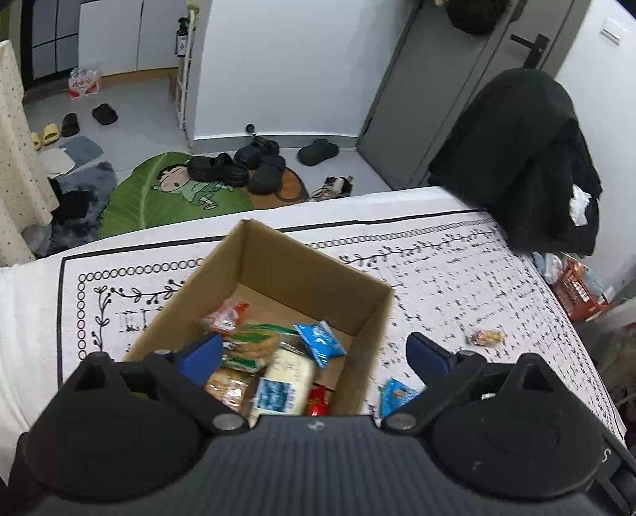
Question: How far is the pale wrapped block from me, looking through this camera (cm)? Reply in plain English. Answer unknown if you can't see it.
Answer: The pale wrapped block sits about 22.9 cm away.

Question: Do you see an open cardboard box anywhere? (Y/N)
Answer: Y

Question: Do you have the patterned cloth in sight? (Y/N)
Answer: Y

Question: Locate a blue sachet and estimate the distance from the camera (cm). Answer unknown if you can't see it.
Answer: (x=321, y=342), 25.4 cm

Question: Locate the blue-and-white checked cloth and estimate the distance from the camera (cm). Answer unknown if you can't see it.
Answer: unknown

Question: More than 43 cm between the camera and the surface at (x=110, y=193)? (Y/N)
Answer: Y

